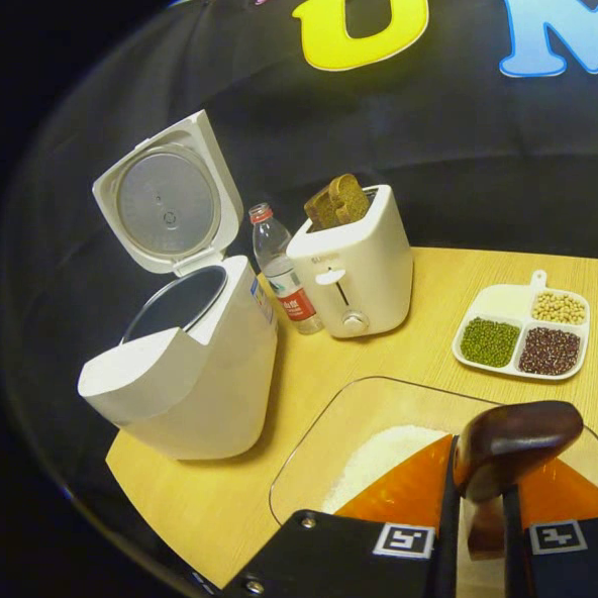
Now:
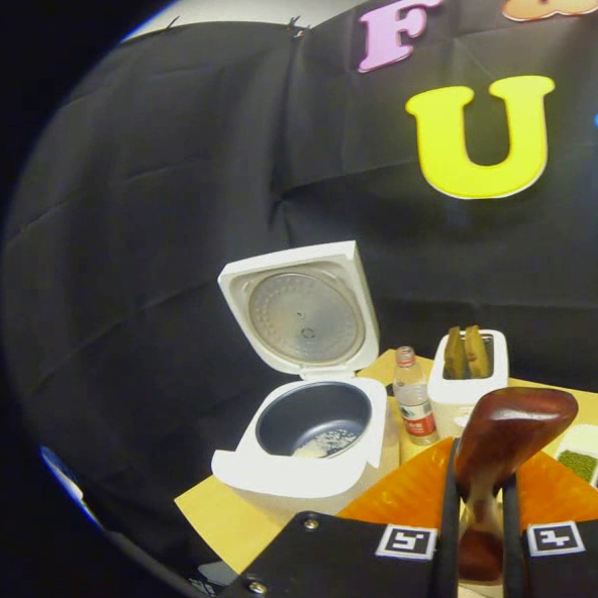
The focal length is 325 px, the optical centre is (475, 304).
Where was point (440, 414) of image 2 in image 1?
[305, 277]
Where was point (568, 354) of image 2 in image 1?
[480, 218]
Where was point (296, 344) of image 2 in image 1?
[162, 236]
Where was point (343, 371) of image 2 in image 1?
[211, 254]
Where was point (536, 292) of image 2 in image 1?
[432, 150]
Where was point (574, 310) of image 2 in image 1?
[478, 164]
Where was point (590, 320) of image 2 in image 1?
[499, 174]
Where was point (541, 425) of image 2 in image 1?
on the gripper
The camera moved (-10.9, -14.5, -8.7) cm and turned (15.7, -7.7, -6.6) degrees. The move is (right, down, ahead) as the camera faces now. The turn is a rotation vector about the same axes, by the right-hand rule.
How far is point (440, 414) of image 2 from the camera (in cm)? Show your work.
In image 1: (305, 277)
Lens distortion: too large to triangulate
Depth by eye ≈ 47.5 cm
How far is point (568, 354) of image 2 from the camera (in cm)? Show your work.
In image 1: (480, 218)
Lens distortion: too large to triangulate
Depth by eye ≈ 74.1 cm
